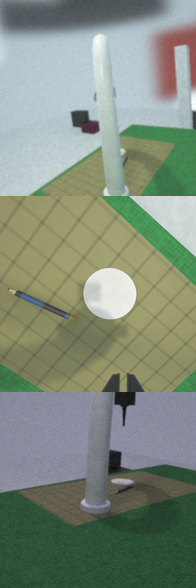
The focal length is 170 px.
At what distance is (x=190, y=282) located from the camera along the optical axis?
0.942ft

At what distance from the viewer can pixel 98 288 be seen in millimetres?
308

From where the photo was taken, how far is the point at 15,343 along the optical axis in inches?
14.11

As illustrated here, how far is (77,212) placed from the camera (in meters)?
0.287

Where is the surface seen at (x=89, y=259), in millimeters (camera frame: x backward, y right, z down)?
(-302, -12, -59)

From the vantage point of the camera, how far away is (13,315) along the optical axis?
1.130 feet

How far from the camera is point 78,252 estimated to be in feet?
0.988

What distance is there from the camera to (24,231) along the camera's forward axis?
0.305 metres

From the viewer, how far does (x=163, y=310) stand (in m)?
0.306

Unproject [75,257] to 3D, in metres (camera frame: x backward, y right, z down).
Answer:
(-0.304, -0.036, -0.061)

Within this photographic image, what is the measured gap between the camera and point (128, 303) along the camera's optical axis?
30.7 cm
